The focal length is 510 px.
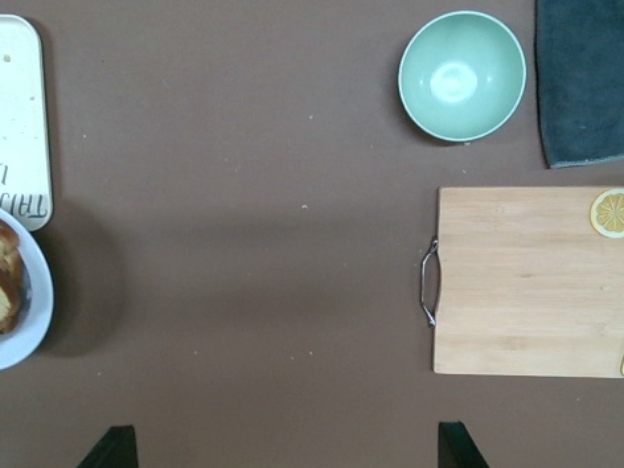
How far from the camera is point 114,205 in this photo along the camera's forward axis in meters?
0.663

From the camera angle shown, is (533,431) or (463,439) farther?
(533,431)

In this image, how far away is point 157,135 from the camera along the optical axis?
642mm

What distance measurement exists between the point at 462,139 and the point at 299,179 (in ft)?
0.647

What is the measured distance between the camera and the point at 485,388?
65.1 cm

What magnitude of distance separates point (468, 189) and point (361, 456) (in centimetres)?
38.5

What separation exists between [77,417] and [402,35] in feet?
2.199

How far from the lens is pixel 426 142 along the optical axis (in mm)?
609

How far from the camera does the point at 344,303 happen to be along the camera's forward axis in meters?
0.653

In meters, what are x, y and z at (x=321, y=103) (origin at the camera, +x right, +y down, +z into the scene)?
(0.012, -0.155, 0.614)

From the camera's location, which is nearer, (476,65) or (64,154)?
(476,65)

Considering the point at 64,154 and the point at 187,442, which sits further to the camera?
the point at 187,442

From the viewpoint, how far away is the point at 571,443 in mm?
652

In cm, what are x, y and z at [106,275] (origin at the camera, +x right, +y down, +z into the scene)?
(-27.2, 5.5, 68.1)

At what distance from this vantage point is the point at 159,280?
2.213ft

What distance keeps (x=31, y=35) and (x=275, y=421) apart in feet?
1.905

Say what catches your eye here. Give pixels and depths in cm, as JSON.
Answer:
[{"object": "plate", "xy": [31, 310], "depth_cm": 66.0}]

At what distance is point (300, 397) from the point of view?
2.239ft
